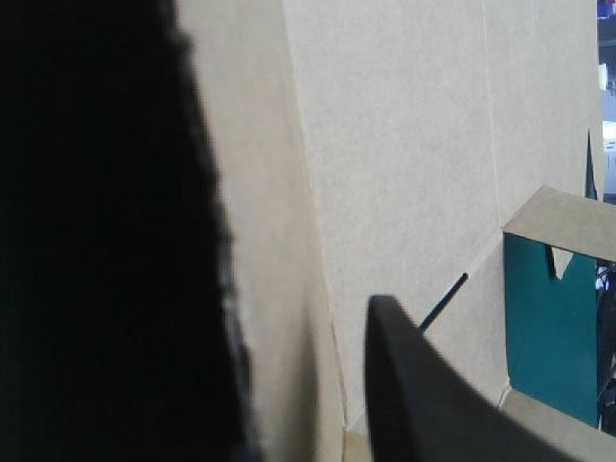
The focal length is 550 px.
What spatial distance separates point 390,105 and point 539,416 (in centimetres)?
23.7

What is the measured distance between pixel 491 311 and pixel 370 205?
16.1 cm

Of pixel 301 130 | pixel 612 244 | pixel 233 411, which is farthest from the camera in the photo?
pixel 612 244

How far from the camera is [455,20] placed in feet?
0.860

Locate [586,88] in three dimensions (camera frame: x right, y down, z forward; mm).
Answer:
(288, -148, 565)

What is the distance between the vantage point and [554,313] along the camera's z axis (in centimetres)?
47.4

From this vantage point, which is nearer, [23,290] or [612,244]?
[23,290]

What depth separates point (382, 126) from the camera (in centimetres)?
20.8

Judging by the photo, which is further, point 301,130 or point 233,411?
point 301,130

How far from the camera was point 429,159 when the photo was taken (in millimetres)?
245

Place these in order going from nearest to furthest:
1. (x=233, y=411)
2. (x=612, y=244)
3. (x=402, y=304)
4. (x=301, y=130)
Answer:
(x=233, y=411) < (x=301, y=130) < (x=402, y=304) < (x=612, y=244)

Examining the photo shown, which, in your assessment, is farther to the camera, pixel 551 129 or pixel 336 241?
pixel 551 129

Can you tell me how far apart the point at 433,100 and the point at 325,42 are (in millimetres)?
87

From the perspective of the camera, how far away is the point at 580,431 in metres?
0.342

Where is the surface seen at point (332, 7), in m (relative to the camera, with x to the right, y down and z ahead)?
(0.008, -0.073, 0.176)

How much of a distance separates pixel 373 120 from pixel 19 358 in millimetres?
139

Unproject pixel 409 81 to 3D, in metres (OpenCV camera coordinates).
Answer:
(0.042, -0.062, 0.225)

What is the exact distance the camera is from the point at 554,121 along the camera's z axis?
0.448 m

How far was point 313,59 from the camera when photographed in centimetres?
17.0

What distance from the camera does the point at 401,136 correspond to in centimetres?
22.1

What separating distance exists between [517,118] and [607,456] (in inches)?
8.13

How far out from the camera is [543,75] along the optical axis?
1.346 ft

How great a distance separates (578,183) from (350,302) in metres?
0.438
